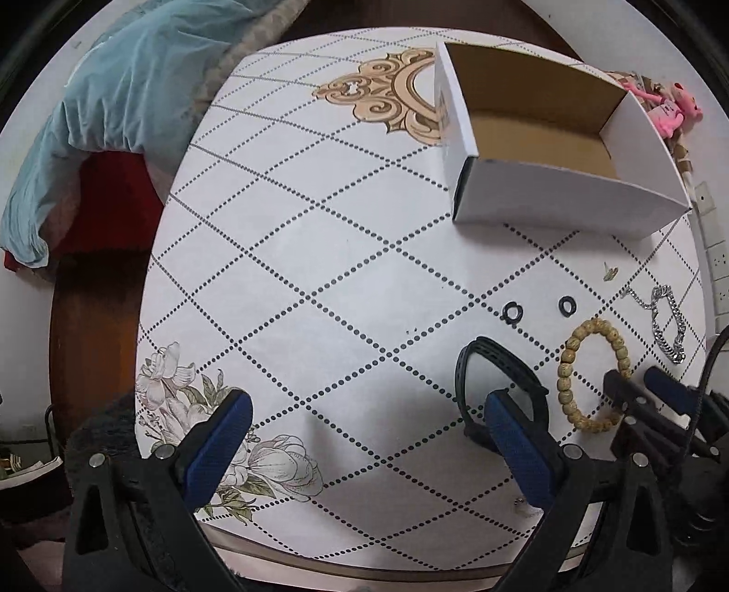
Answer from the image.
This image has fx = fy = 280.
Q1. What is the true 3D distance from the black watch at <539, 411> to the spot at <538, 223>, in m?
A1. Roughly 0.122 m.

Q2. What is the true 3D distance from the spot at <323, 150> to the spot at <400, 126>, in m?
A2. Roughly 0.065 m.

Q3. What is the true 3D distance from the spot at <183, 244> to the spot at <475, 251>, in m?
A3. Roughly 0.231 m.

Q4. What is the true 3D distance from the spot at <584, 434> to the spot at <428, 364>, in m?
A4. Roughly 0.127 m.

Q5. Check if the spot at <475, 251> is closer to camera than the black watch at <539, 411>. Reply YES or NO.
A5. NO.

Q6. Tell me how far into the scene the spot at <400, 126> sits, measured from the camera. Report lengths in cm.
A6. Roughly 19.6 cm.

